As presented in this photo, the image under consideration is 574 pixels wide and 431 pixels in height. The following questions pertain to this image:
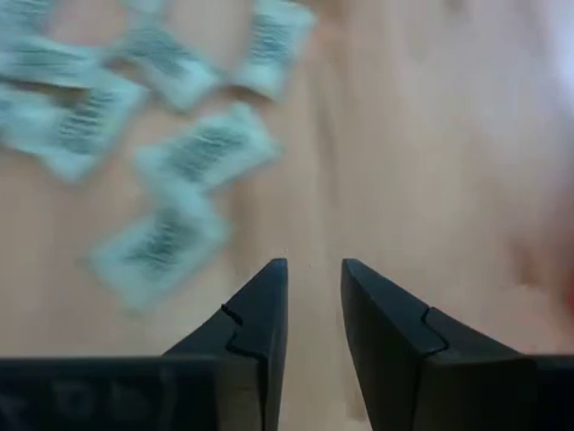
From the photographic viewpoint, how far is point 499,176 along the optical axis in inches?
7.07

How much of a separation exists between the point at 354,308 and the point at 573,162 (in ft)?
0.522

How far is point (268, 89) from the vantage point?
0.587 ft

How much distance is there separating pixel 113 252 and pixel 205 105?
7.8cm

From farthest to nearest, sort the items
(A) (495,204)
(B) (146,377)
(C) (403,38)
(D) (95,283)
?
(C) (403,38) → (A) (495,204) → (D) (95,283) → (B) (146,377)

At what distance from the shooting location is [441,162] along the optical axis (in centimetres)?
18.0

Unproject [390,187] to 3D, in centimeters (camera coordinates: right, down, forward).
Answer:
(4.6, -1.3, 17.5)

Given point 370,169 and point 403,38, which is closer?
point 370,169

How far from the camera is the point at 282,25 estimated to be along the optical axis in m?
0.192

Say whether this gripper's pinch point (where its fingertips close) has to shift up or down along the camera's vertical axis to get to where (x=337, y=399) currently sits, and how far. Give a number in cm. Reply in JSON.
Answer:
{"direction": "down", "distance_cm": 5.1}

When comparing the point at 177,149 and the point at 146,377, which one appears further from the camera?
the point at 177,149

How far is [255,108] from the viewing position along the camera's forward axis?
183 mm

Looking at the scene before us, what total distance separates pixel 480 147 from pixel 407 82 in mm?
48

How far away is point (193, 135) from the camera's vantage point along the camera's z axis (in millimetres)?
173

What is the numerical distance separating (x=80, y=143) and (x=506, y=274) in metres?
0.189

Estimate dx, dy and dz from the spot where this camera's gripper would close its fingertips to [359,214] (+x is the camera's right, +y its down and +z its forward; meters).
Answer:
(0.021, -0.018, 0.061)

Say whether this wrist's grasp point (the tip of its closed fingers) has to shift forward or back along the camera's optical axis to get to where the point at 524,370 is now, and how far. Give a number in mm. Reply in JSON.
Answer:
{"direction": "back", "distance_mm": 71}

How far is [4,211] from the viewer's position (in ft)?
0.529

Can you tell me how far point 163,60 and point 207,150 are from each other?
0.049 m

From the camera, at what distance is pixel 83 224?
0.530ft

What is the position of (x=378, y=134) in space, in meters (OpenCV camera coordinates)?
(0.043, -0.038, 0.183)

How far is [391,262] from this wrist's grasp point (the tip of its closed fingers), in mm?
65

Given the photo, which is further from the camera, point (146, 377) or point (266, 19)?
point (266, 19)

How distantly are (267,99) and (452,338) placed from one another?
0.483ft

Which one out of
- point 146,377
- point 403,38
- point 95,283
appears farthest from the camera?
point 403,38

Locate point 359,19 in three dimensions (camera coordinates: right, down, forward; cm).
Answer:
(3.8, -10.3, 20.3)

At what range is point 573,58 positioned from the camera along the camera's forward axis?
20.4cm
